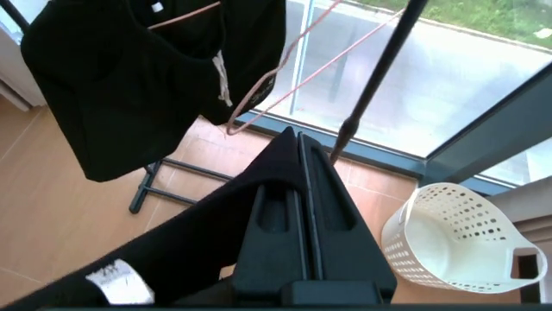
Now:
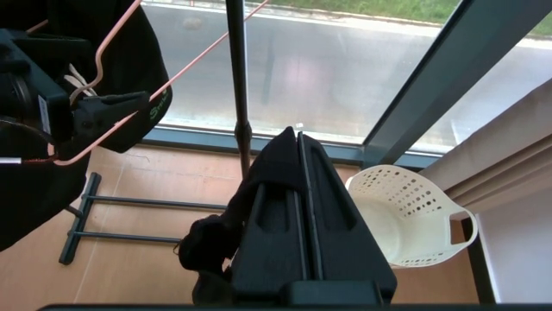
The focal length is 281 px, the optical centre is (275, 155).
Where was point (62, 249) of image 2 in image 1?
[132, 199]
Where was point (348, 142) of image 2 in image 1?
[410, 153]
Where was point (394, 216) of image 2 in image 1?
[446, 236]
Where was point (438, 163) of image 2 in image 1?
[510, 194]
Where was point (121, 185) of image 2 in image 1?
[187, 152]
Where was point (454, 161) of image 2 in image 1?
[532, 195]
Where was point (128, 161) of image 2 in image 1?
[196, 132]
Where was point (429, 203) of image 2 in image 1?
[491, 231]
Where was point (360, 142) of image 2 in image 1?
[424, 156]
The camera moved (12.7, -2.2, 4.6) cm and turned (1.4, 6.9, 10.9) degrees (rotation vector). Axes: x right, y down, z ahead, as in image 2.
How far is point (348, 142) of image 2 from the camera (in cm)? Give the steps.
Match in image 1: (410, 153)
Lens distortion: small
Without the rotation = (410, 153) rotated by (-1.4, -6.9, -10.9) degrees = (369, 139)
Parallax in x = 369 - 348 = 21 px
Pixels from centre = 369 - 275 = 94 px
Depth = (focal length * move right - pixels from centre * move ahead) / parallax = (281 * 12.7 - 94 * 4.6) / 21 = (3568.7 - 432.4) / 21 = 3136.3 / 21 = 149.3 cm
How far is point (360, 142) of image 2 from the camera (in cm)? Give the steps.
Match in image 1: (424, 156)
Lens distortion: small
Without the rotation = (424, 156) rotated by (-1.4, -6.9, -10.9) degrees = (381, 139)
Parallax in x = 381 - 360 = 21 px
Pixels from centre = 381 - 275 = 106 px
Depth = (focal length * move right - pixels from centre * move ahead) / parallax = (281 * 12.7 - 106 * 4.6) / 21 = (3568.7 - 487.6) / 21 = 3081.1 / 21 = 146.7 cm
